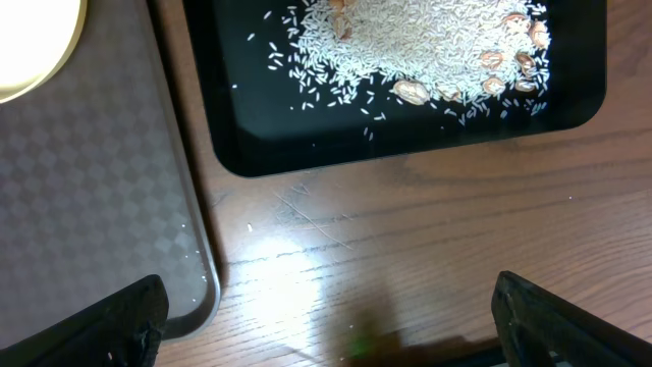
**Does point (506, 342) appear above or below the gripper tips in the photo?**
In the photo, point (506, 342) is below the gripper tips.

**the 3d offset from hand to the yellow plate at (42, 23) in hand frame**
Measured from the fingertips in the gripper frame, the yellow plate lies 207 mm left, 77 mm up and 193 mm forward.

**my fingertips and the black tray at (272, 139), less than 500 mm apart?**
yes

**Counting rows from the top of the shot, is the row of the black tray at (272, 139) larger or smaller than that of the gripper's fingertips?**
The row number is smaller for the black tray at (272, 139).

